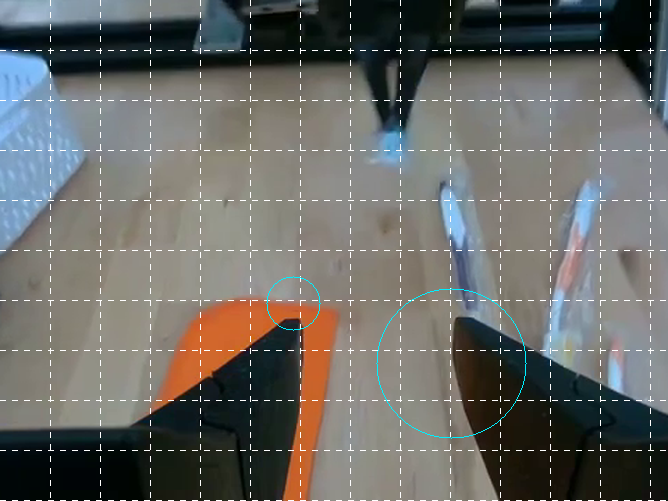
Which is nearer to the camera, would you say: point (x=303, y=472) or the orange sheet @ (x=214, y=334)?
point (x=303, y=472)
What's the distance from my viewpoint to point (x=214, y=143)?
16.1 inches
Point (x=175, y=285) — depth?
12.6 inches
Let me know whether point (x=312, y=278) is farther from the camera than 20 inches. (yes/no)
no
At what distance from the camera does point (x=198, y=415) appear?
2.4 inches
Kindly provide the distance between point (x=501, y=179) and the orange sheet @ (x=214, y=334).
10.0 inches
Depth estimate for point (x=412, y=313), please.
11.8 inches
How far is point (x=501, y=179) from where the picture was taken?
14.6 inches
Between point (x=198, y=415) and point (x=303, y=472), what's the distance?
8.2 inches
